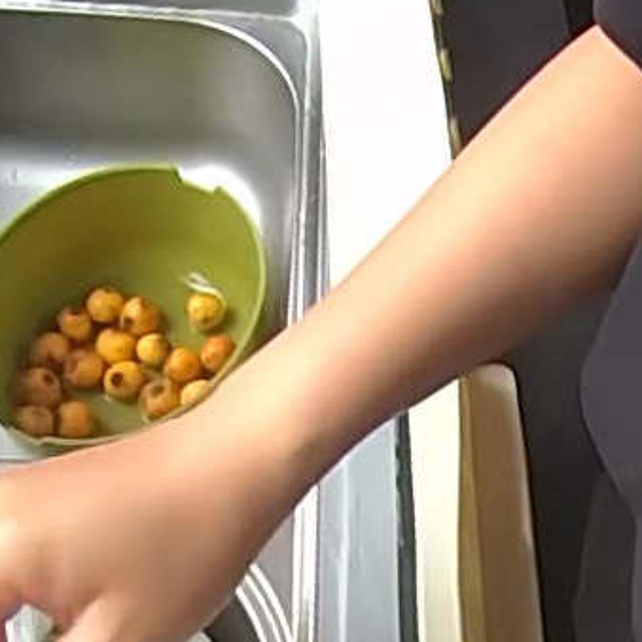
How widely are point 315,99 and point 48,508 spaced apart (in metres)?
0.418

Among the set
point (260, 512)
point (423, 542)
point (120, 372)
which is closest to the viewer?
point (260, 512)

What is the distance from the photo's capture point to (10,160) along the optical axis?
2.567 ft

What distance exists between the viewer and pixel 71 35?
712 millimetres

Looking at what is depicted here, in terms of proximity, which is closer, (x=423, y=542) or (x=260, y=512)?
(x=260, y=512)

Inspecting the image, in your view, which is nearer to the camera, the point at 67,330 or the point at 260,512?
the point at 260,512

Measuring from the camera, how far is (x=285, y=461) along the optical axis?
31.5 cm

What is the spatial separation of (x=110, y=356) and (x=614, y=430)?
445 mm

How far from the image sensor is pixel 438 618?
1.546 feet

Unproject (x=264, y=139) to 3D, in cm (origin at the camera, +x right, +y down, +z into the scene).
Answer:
(-4.3, -13.7, 78.7)

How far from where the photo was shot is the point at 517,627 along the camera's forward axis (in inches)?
18.99

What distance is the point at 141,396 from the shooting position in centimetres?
70.7

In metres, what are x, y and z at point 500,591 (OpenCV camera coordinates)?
(0.079, 0.118, 0.485)

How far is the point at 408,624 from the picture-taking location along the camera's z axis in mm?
500

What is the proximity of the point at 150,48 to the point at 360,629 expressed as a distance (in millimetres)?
425

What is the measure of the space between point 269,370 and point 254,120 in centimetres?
47.6

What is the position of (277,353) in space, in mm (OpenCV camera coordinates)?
(-14, 9, 336)

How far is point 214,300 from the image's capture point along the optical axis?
0.738 meters

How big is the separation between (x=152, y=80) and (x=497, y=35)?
0.249 metres

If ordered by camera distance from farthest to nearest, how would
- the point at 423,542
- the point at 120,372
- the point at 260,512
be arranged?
1. the point at 120,372
2. the point at 423,542
3. the point at 260,512

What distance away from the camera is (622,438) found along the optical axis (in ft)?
1.110

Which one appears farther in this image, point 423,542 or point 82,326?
point 82,326

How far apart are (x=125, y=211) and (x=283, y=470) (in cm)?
44.6
